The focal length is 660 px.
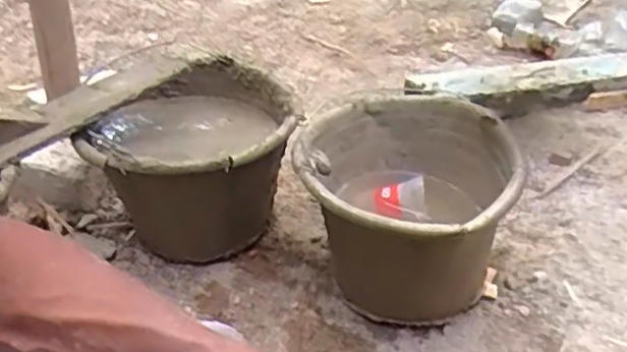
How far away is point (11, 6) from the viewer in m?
1.931

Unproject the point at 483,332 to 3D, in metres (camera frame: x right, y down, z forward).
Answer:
(0.220, 0.202, 0.857)

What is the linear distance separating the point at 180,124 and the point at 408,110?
34.4 cm

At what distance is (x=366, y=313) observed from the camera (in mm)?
878

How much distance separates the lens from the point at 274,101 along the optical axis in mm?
962

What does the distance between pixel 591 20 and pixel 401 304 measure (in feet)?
3.987

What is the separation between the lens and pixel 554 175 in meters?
1.185

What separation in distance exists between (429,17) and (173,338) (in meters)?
1.540

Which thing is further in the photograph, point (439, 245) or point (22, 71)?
point (22, 71)

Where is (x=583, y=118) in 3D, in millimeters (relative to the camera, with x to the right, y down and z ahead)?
(498, -106, 1222)

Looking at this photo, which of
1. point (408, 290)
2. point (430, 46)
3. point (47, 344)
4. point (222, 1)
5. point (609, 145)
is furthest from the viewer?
point (222, 1)

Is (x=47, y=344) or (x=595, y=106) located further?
(x=595, y=106)

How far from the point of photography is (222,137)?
0.994m

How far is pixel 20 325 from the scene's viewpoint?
36.7 centimetres

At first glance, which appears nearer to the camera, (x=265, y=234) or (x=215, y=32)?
(x=265, y=234)

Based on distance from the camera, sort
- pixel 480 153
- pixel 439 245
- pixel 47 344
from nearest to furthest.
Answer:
1. pixel 47 344
2. pixel 439 245
3. pixel 480 153

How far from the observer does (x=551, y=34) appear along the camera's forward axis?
5.232 feet

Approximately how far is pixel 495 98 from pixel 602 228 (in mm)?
334

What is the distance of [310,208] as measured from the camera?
3.531ft

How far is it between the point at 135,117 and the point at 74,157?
130 mm

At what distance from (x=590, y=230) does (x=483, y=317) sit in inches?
11.10

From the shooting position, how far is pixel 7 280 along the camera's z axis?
1.222 ft

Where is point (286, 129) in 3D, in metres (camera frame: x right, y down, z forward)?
(-0.036, -0.062, 0.883)
